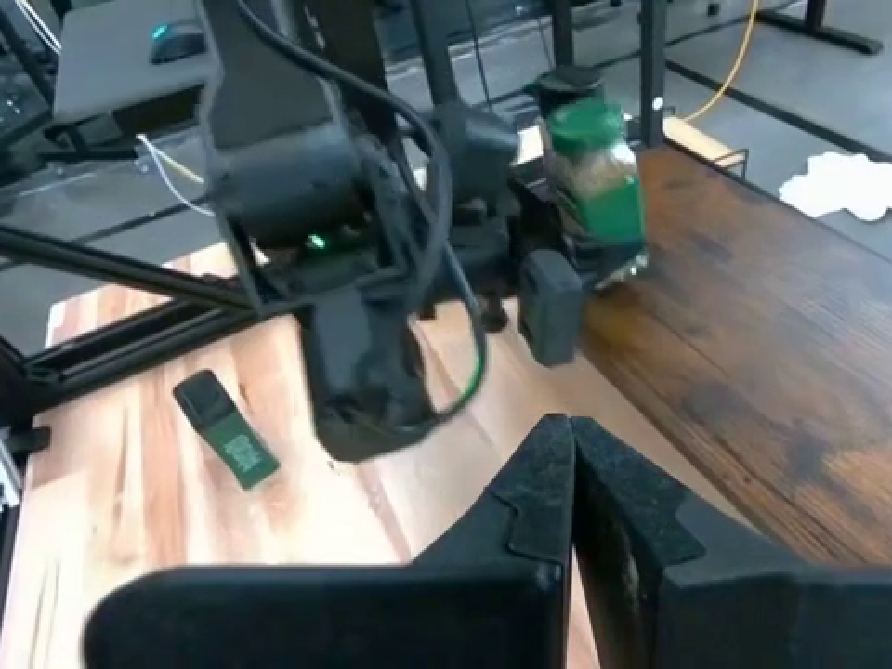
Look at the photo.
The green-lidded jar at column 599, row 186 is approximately 5 cm in width.
